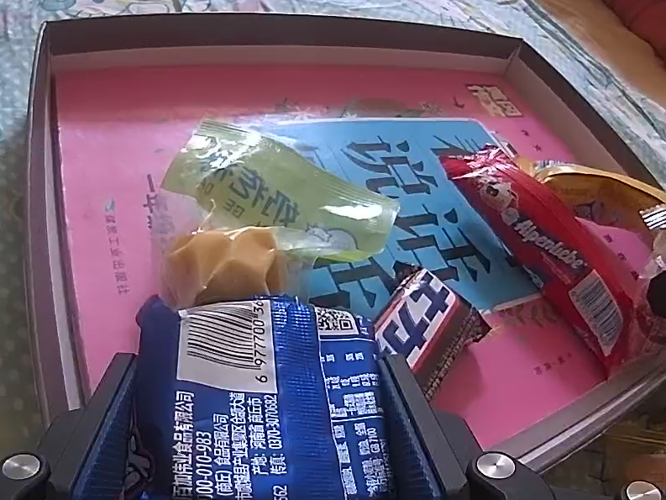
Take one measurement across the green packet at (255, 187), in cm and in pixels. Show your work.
Real size: about 7.4 cm
Endpoints: (179, 153), (385, 246)
Size in pixels = sqrt((385 - 179)^2 + (246 - 153)^2) = 226 px
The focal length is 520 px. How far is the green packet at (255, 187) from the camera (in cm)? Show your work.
Depth = focal length * real size / size in pixels = 520 * 7.4 / 226 = 17.0 cm
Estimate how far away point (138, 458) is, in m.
0.096
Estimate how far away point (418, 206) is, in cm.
21.6
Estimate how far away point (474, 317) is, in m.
0.159
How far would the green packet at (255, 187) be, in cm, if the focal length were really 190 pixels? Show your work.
Depth = focal length * real size / size in pixels = 190 * 7.4 / 226 = 6.2 cm
